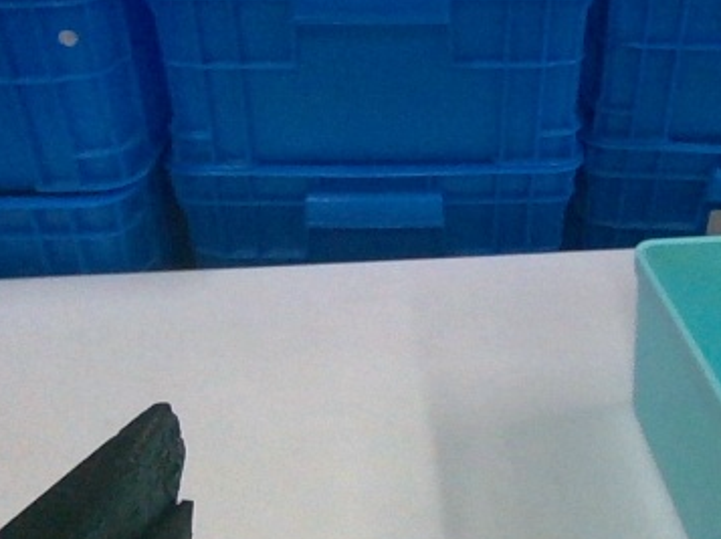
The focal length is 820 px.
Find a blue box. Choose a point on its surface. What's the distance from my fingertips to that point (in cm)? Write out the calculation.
Where the fingertips would meet: pixel (522, 417), depth ≈ 10.0 cm
Blue box: pixel (419, 49), depth ≈ 56.6 cm
Ahead = object depth − fingertip depth = 56.6 − 10.0 = 46.6 cm
Right of the fingertips ≈ -3.1 cm
Down from the fingertips ≈ -15.0 cm
Total distance = √(ahead² + right² + down²) = √(46.6² + (-3.1)² + (-15.0)²) = 49.1 cm
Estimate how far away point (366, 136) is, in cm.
60.0
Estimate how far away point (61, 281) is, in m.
0.568
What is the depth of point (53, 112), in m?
0.531
